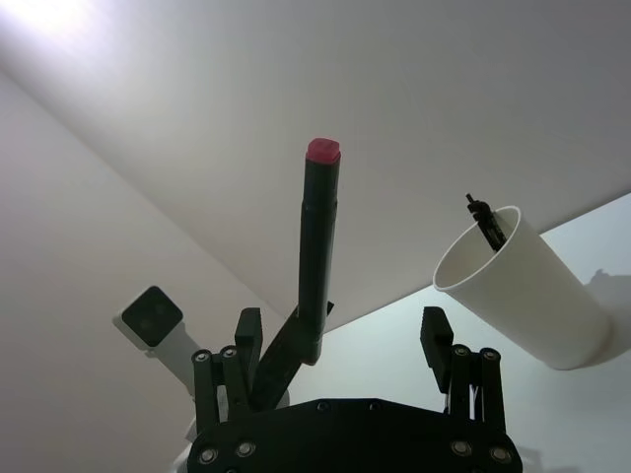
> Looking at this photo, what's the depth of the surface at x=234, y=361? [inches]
5.7 in
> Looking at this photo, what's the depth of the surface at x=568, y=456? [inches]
9.7 in
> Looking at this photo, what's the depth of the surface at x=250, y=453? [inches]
4.3 in
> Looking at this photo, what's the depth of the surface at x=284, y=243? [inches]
32.7 in
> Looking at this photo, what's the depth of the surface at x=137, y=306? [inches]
12.7 in
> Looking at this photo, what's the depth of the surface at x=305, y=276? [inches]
7.0 in
